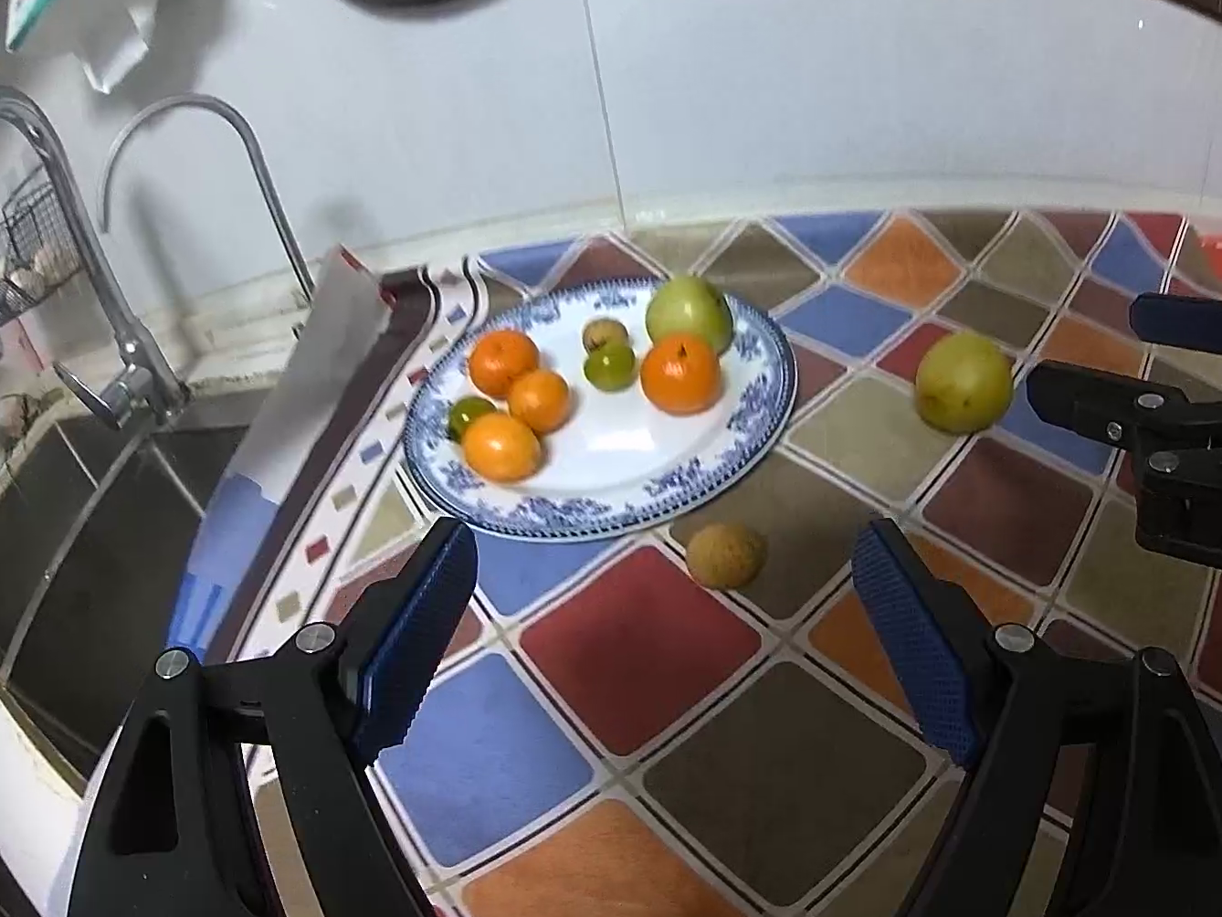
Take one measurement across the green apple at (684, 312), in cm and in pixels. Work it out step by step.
Actual size ≈ 4.9 cm
Edge pixels: (646, 305), (732, 321)
Size in pixels = √((732 - 646)² + (321 - 305)²) = 87 px
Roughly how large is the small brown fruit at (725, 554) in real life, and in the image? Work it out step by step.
Actual size ≈ 2.6 cm
Edge pixels: (725, 523), (725, 592)
Size in pixels = 592 - 523 = 69 px
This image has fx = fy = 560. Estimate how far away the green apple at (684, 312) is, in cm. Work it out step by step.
Distance from the camera = focal length × actual size / size in pixels = 560 × 4.9 / 87 = 31.5 cm
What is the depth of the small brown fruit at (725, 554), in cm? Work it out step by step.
Distance from the camera = focal length × actual size / size in pixels = 560 × 2.6 / 69 = 21.1 cm
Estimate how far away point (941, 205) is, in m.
0.38
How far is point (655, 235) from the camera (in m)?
0.39
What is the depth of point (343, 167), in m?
0.38
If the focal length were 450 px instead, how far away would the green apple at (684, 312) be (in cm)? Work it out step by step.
Distance from the camera = focal length × actual size / size in pixels = 450 × 4.9 / 87 = 25.3 cm
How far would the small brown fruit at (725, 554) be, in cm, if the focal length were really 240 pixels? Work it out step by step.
Distance from the camera = focal length × actual size / size in pixels = 240 × 2.6 / 69 = 9.0 cm
